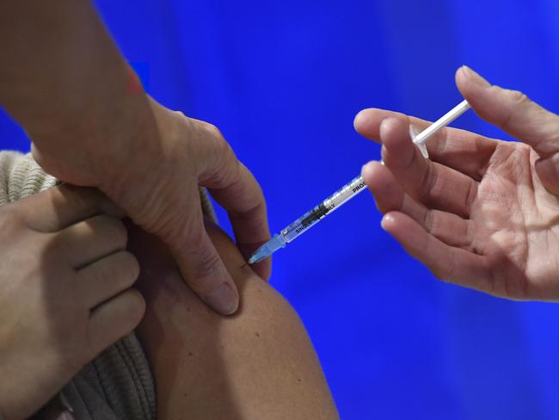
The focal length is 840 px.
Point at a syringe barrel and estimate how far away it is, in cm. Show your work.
Pixel: (323, 209)
Edges: (284, 237), (364, 181)
Apparent span = sqrt((364 - 284)**2 + (237 - 181)**2) = 98 px
Real span ~ 5.2 cm
Distance = focal length * real span / apparent span = 840 * 5.2 / 98 = 44.6 cm
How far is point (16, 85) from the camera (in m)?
0.315
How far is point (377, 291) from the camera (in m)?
0.591
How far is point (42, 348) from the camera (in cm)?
36.1
